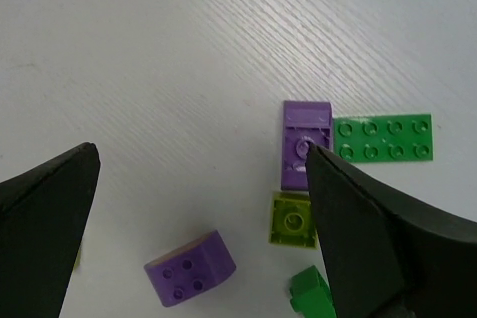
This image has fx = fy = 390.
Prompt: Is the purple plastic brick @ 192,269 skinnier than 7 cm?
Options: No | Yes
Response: Yes

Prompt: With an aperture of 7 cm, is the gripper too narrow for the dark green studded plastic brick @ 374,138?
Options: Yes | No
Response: No

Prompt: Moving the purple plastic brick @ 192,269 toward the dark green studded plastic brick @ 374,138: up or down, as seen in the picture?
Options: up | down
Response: up

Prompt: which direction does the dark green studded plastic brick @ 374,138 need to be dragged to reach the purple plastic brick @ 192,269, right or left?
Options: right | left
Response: left

